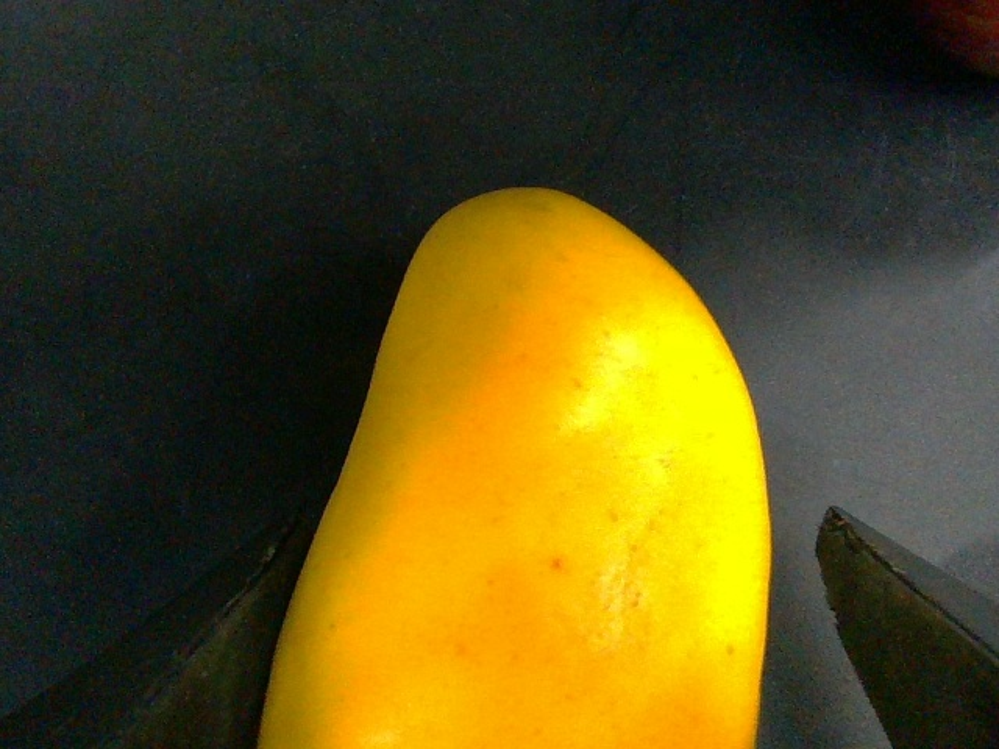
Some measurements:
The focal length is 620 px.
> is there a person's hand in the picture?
no, no hand in view
> how to center the jaws on the smooth yellow mango located at [531, 500]? left or right, up or down, how much
I need it in centimetres.
Left: 0.4 cm, up: 2.5 cm
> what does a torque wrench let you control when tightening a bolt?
how much torque you apply
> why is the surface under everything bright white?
it's actually dark grey
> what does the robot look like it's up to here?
it seems to be lining up its gripper to grab the yellow fruit-like object.
